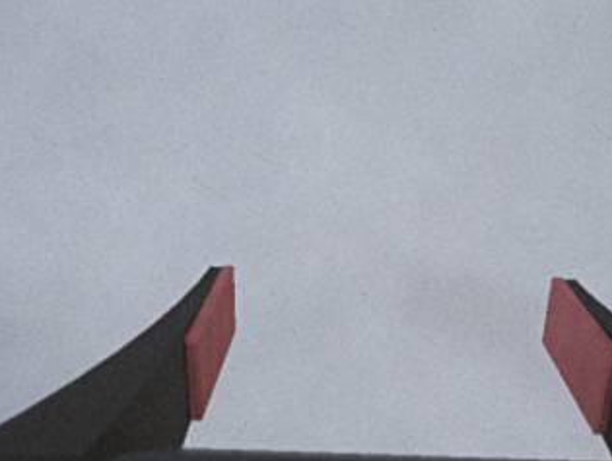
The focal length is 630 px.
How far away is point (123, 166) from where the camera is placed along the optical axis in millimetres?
178

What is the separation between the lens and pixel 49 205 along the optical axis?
0.183 meters

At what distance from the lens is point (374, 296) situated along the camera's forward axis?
184 mm

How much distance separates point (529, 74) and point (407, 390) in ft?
0.328

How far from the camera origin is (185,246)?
0.184 metres

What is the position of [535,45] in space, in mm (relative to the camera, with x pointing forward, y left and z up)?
(156, -59, 47)

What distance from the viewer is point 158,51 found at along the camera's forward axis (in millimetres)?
166

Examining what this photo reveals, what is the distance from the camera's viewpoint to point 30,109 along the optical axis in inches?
6.88

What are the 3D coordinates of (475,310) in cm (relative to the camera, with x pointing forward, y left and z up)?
(18.2, -5.0, -2.4)

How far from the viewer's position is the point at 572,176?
167 mm

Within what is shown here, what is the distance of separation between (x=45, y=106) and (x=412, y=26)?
99 millimetres

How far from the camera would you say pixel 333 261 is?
181 mm
